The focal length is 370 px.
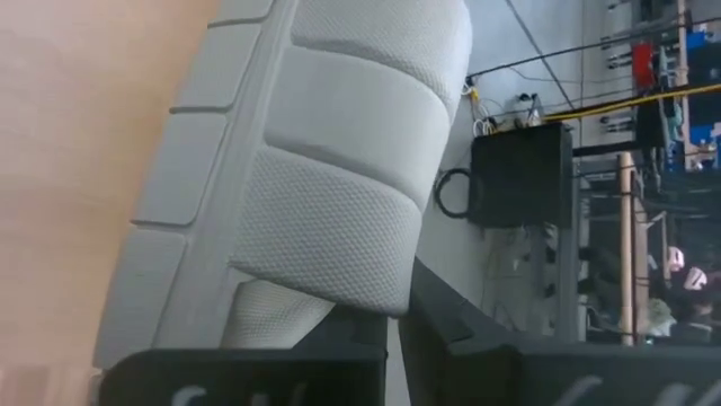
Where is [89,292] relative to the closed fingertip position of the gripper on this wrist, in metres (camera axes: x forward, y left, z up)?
(0.153, 0.204, -0.045)

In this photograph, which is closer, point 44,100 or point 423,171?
point 423,171

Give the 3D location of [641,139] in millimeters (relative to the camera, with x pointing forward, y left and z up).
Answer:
(2387, -1879, 435)

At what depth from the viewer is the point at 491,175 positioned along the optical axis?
234.3 centimetres

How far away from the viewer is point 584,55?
417.2cm

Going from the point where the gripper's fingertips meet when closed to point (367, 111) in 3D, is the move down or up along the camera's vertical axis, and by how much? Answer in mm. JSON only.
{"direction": "up", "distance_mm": 38}

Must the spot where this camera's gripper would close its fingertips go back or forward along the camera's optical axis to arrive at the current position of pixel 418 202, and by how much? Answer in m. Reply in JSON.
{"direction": "back", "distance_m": 0.027}

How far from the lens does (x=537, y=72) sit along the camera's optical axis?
3.403 meters

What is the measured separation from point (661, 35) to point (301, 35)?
6177 mm

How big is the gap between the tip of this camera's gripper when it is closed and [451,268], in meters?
2.274

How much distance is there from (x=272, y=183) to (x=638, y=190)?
2.698 m

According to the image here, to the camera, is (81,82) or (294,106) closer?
(294,106)

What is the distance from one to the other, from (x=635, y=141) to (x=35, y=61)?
9.883 feet

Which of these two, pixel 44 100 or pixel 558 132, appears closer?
pixel 44 100

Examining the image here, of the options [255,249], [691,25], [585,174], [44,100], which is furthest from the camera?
[691,25]

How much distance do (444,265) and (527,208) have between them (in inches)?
23.54

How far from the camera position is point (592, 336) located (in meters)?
2.156

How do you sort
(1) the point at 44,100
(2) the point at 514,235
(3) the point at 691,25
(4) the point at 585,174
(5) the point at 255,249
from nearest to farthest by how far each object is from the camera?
(5) the point at 255,249
(1) the point at 44,100
(4) the point at 585,174
(2) the point at 514,235
(3) the point at 691,25

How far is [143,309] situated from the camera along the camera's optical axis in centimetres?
7.3

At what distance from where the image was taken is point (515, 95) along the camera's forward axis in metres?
3.005

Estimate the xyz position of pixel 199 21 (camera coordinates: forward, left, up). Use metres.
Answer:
(0.330, 0.143, 0.167)

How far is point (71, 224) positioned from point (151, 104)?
0.111 m

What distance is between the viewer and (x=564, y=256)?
212.9 cm

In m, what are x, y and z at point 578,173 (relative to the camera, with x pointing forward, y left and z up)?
(2.340, -1.428, 0.207)

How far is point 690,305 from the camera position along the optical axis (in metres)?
2.078

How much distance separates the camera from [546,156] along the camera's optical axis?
2.136 metres
